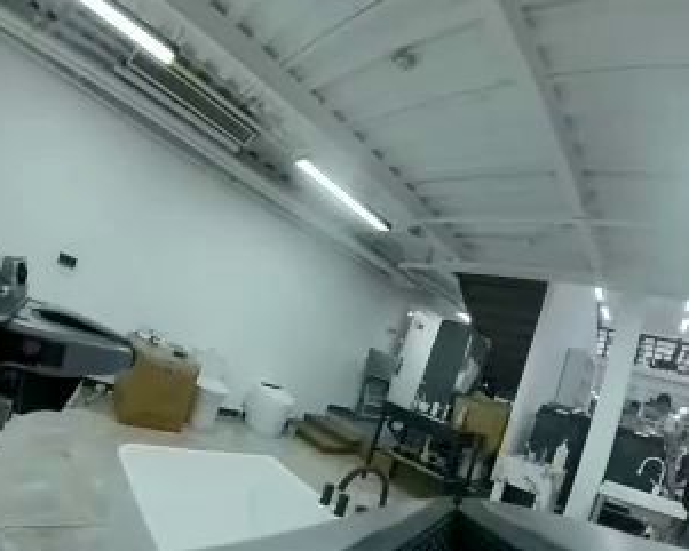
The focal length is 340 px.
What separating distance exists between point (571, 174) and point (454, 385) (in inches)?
103.31

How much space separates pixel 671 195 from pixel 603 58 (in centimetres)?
114.4

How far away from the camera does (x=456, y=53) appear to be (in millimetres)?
1753

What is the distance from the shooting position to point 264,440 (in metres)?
3.659

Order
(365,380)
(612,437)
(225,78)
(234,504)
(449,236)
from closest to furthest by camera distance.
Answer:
(234,504) → (612,437) → (225,78) → (449,236) → (365,380)

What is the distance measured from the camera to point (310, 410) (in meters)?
4.747

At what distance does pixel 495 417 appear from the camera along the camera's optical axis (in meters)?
2.935

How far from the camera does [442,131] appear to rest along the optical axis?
7.909 ft

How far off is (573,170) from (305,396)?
4.176 metres

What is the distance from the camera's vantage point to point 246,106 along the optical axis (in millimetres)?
3202

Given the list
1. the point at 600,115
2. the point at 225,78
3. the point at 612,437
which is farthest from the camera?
the point at 225,78

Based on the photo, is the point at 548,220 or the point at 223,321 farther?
the point at 223,321

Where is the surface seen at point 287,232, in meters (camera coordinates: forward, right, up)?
(4.503, -0.711, 0.538)

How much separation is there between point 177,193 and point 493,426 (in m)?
4.013

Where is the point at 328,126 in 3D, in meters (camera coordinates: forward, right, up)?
(2.805, -0.163, 1.180)

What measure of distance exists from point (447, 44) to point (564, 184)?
3.729 feet

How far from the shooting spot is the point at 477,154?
243.9 cm

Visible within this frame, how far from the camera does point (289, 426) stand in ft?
14.145

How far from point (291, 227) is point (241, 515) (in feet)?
12.021

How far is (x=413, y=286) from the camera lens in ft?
17.516

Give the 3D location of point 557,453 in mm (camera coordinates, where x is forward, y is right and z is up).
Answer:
(2193, 1671, -1453)

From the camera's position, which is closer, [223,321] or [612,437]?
[612,437]

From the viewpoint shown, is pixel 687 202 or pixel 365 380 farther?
pixel 365 380
